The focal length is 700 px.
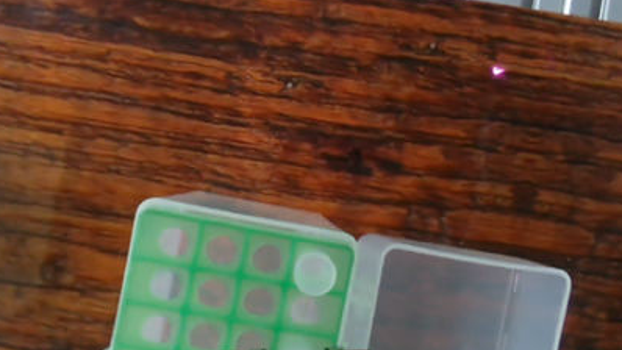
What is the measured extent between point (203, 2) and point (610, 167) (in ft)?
0.828

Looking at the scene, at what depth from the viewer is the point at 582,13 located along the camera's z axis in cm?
41.1

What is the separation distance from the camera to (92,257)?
0.400 metres

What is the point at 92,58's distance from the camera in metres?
0.396

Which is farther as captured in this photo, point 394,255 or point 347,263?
point 394,255

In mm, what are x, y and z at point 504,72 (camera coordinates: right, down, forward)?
(111, -59, 407)

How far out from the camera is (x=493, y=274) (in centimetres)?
40.7

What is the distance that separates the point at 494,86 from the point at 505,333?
0.141m

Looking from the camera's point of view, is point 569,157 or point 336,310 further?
point 569,157

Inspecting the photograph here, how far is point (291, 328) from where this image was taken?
0.268 metres

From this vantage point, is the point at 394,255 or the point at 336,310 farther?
the point at 394,255

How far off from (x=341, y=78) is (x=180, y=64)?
0.092 meters

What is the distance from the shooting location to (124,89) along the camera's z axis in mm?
397

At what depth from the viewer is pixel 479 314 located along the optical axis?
0.406 metres

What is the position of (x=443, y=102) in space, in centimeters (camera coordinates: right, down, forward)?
(7.6, -4.2, 40.5)

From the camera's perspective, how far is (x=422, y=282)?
1.323 feet

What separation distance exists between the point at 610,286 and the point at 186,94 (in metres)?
0.269

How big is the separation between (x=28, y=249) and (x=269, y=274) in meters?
0.193

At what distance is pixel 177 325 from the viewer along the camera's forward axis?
269 mm

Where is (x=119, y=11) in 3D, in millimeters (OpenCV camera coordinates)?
(-107, -92, 395)
